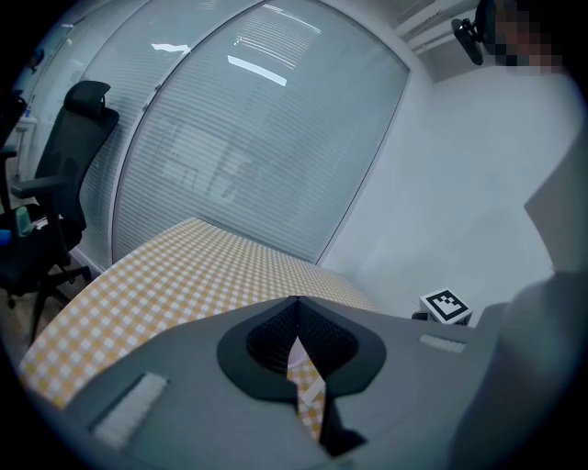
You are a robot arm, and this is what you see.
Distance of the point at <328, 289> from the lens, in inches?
about 18.8 inches

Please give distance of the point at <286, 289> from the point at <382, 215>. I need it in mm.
about 659 millimeters

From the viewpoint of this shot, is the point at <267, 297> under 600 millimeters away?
yep

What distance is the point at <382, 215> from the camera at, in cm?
about 68.9 centimeters

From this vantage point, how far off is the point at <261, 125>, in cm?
about 46.6 centimeters

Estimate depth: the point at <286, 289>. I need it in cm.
about 35.4 centimeters

